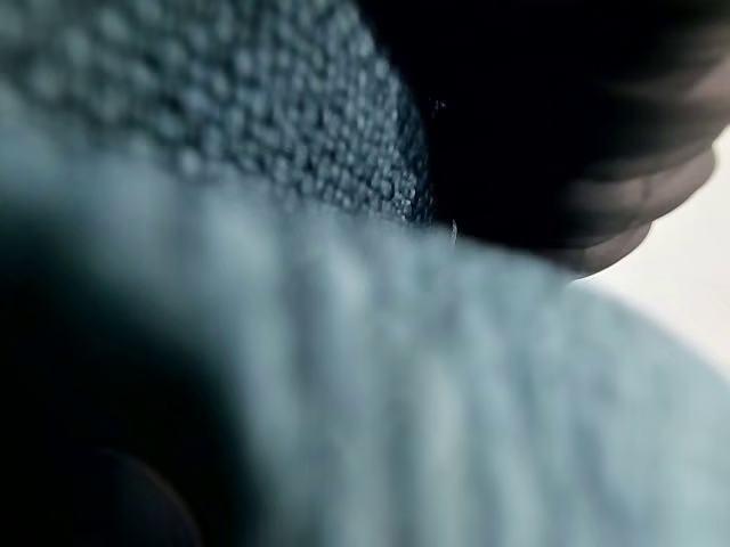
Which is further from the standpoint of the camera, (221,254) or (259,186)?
(259,186)

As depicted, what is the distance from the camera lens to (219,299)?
0.199ft

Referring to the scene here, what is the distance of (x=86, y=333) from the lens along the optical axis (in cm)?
7.4

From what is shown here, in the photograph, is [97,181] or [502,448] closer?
[97,181]

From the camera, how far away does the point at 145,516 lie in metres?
0.058

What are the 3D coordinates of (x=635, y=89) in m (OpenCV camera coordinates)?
(0.042, -0.033, 0.057)

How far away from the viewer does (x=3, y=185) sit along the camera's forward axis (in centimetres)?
5.1

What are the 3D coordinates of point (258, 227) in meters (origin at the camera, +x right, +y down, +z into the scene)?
(-0.022, -0.013, 0.067)

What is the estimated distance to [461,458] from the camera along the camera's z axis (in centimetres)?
8.0

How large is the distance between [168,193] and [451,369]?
6.9 centimetres

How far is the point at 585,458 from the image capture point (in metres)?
0.081

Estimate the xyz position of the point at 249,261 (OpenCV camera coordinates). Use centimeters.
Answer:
(-2.2, -0.6, 6.4)

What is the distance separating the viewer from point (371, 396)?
0.063 m

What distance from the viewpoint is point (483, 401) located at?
3.60 inches

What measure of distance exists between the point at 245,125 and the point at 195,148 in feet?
0.046

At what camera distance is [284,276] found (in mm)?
66

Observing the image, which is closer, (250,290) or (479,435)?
(250,290)

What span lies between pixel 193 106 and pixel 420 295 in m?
0.063

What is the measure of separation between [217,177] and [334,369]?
0.178 feet

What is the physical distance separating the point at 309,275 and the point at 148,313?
27 millimetres

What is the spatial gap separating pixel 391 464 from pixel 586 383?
31 mm
